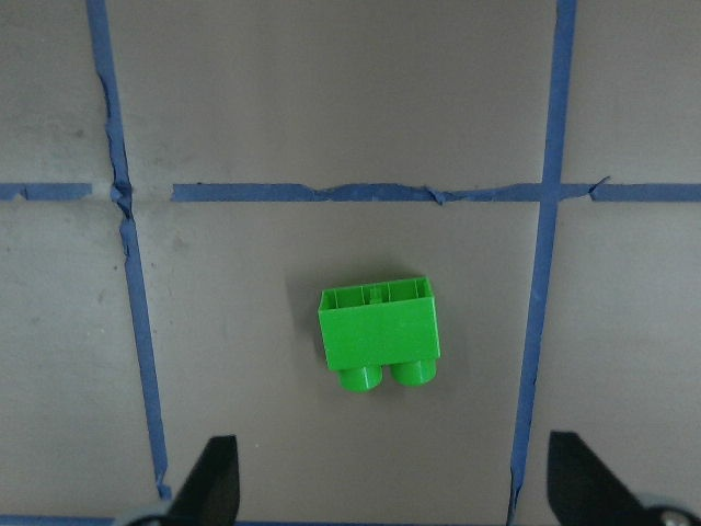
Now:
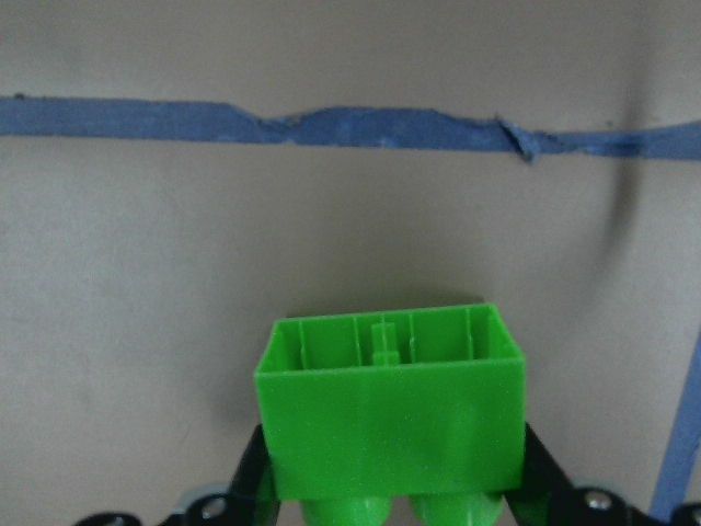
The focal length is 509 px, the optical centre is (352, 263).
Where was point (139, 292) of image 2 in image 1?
[254, 274]
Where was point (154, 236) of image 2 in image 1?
[263, 246]
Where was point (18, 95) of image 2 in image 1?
[198, 183]
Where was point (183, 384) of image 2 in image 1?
[275, 321]
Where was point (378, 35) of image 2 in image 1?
[368, 152]
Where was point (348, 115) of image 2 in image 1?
[356, 187]
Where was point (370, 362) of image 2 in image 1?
[369, 303]
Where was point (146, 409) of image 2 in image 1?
[255, 336]
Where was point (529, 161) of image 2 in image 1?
[441, 205]
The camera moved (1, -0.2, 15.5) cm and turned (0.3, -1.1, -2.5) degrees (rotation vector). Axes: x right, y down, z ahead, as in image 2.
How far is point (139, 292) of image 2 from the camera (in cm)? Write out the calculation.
Match in image 1: (254, 274)
Lens distortion: small
Corrected for the turn = (254, 274) rotated by (-0.3, 1.1, 2.5) degrees = (264, 273)
Disparity in x = 264 − 139 = 125 px
Pixels from centre = 264 − 352 = -88 px
Depth = (focal length × move right − pixels from centre × move ahead) / disparity = (509 × 1 − (-88) × 15.5) / 125 = (509 − (-1364)) / 125 = 1873 / 125 = 15.0 cm
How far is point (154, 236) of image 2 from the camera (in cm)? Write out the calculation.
Match in image 1: (263, 246)
Lens distortion: small
Corrected for the turn = (263, 246) rotated by (-0.3, 1.1, 2.5) degrees = (274, 245)
Disparity in x = 274 − 154 = 120 px
Pixels from centre = 274 − 352 = -78 px
Depth = (focal length × move right − pixels from centre × move ahead) / disparity = (509 × 1 − (-78) × 15.5) / 120 = (509 − (-1209)) / 120 = 1718 / 120 = 14.3 cm
